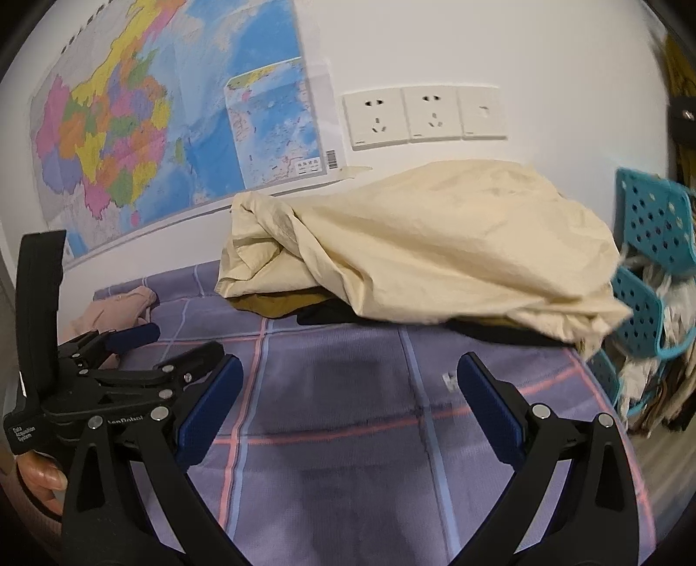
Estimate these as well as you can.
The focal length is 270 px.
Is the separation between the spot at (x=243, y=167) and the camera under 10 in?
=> no
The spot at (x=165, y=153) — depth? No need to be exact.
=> 14 in
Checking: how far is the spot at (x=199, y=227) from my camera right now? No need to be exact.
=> 17 in
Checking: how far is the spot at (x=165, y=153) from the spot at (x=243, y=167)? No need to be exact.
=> 7 in
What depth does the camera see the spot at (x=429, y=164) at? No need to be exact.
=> 15 in
